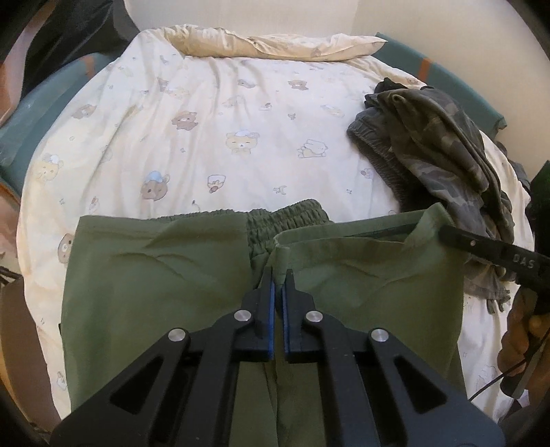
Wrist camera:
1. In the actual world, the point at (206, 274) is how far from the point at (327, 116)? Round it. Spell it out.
Thirty-nine centimetres
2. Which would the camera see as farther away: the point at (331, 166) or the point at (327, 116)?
The point at (327, 116)
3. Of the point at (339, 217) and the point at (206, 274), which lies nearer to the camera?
The point at (206, 274)
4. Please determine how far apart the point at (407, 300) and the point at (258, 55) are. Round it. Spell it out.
Eighty-five centimetres
